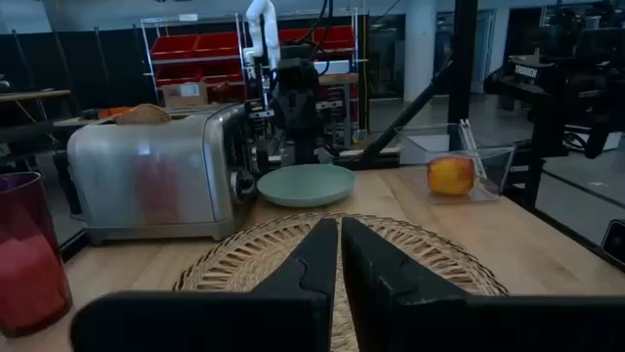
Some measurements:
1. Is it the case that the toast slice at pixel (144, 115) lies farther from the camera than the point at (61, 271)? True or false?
true
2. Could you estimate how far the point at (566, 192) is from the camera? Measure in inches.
Its depth is about 106.9 in.
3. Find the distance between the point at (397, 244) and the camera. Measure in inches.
The point at (397, 244) sits about 17.5 in away.
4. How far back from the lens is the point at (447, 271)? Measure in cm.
About 38.3 cm.
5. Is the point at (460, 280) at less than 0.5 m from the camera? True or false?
true
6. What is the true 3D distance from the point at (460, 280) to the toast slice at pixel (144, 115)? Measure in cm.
49.3 cm or so.
